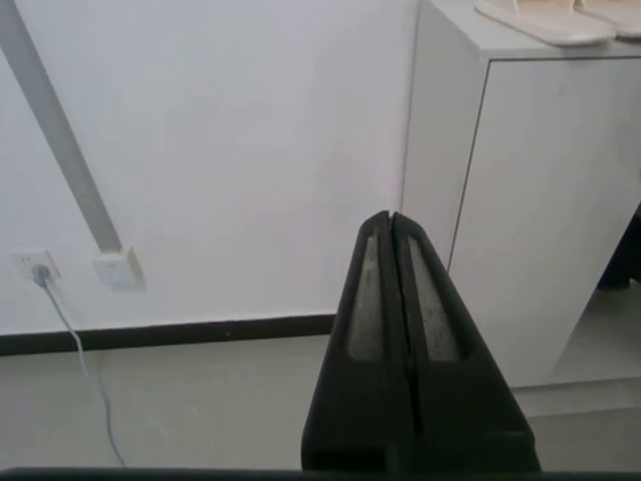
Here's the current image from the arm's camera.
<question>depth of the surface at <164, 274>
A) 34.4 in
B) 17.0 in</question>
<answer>A)</answer>
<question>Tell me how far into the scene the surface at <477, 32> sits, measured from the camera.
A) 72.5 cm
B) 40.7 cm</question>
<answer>B)</answer>
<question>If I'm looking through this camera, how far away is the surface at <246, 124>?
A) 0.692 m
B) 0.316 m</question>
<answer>A)</answer>
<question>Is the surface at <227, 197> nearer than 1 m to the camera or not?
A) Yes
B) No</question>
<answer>A)</answer>
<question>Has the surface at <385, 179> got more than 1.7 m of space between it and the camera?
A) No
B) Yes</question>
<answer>A)</answer>
